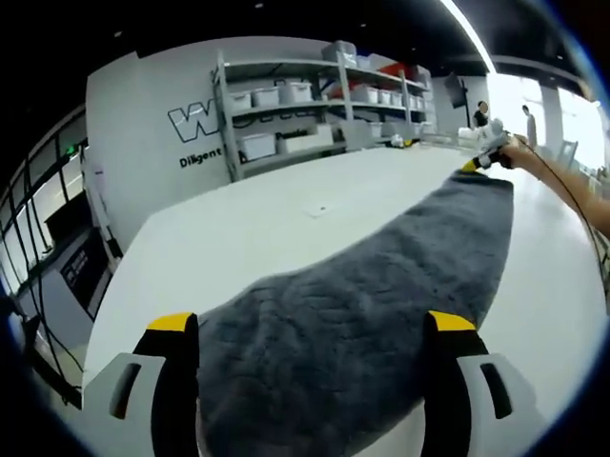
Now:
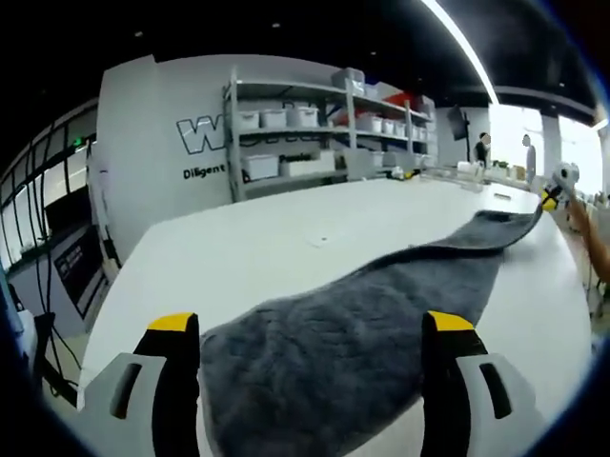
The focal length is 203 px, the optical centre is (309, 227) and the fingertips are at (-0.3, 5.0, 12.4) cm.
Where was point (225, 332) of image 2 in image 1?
[217, 317]
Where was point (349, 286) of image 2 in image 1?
[351, 255]
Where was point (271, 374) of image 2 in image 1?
[263, 363]
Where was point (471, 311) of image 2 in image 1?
[488, 280]
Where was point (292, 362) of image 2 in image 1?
[288, 346]
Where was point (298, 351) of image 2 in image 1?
[296, 334]
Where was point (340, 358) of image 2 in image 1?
[344, 340]
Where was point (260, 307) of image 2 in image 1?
[254, 286]
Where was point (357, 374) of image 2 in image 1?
[364, 359]
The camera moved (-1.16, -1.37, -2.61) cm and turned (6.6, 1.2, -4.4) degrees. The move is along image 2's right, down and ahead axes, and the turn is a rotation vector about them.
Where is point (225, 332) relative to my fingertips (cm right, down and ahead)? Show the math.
Match in image 1: (217, 317)
Lens distortion: significant, but it mostly cancels in the depth
Corrected for the turn = (217, 317) rotated by (-6.6, -1.2, 4.4) degrees = (198, 340)
Shift in x = 198 - 225 = -27 px
Pixels from centre = 198 - 309 = -111 px
Depth = (focal length · move right - pixels from centre · move ahead) / shift = (203 · (-1.16) - (-111) · (-2.61)) / (-27) = (-235.48 - 289.71) / (-27) = -525.19 / (-27) = 19.5 cm
Right of the camera ≈ -9.5 cm
Down from the camera ≈ 12.0 cm
Offset = (right, down, depth) - fingertips = (-9.5, 12.0, 19.5) - (-0.3, 5.0, 12.4) = (-9.2, 7.0, 7.1) cm
Between the fingers? no
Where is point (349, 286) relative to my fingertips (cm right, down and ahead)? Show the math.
Match in image 1: (351, 255)
Lens distortion: small
Corrected for the turn = (351, 255) rotated by (-6.6, -1.2, 4.4) degrees = (344, 282)
Shift in x = 344 - 349 = -5 px, too small to triangulate
Depth by eye ≈ 26.0 cm
Right of the camera ≈ 5.4 cm
Down from the camera ≈ 7.8 cm
Offset = (right, down, depth) - fingertips = (5.4, 7.8, 26.0) - (-0.3, 5.0, 12.4) = (5.7, 2.8, 13.6) cm
Between the fingers? no
